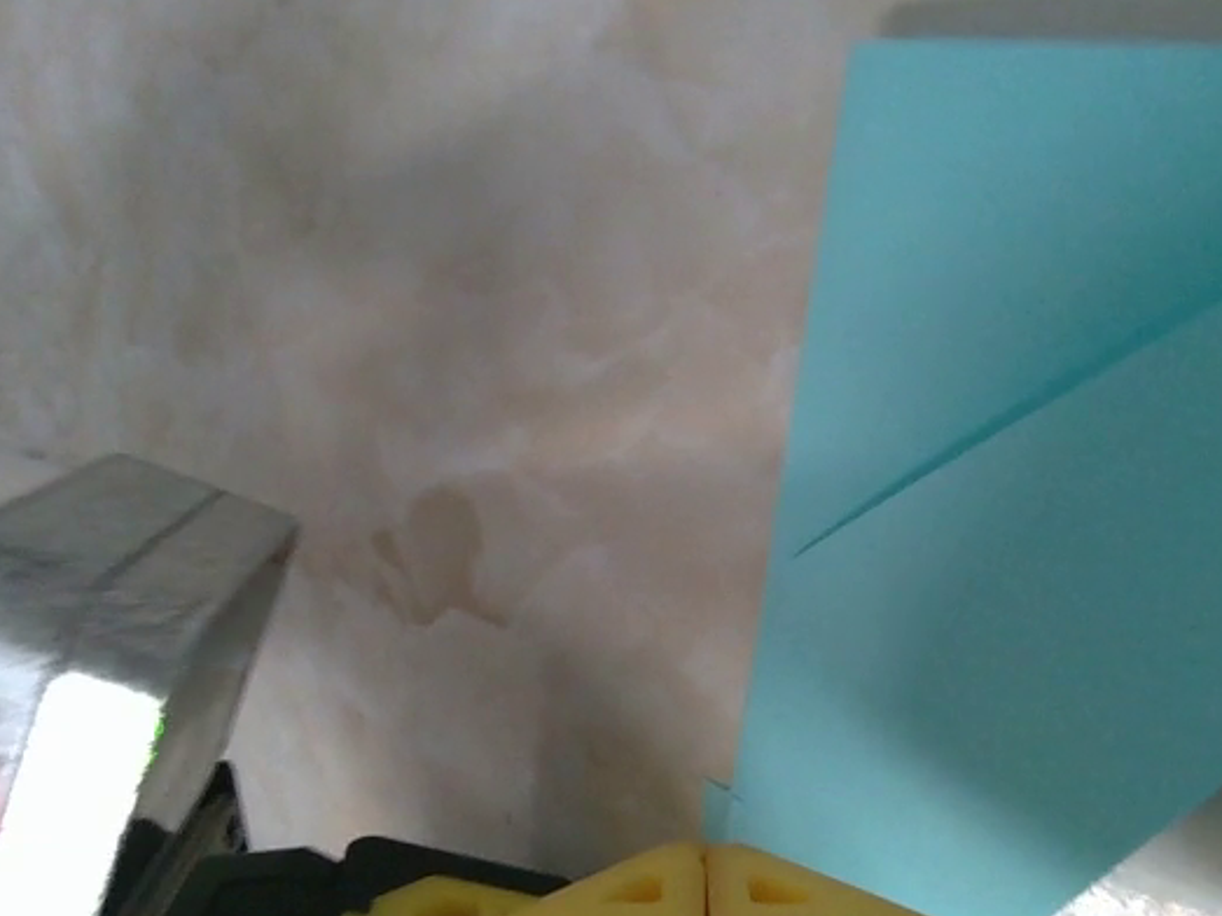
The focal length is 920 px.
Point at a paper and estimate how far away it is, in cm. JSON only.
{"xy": [1113, 501], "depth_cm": 8.8}
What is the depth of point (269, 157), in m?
0.198
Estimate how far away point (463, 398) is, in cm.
16.6
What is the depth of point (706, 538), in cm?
13.3
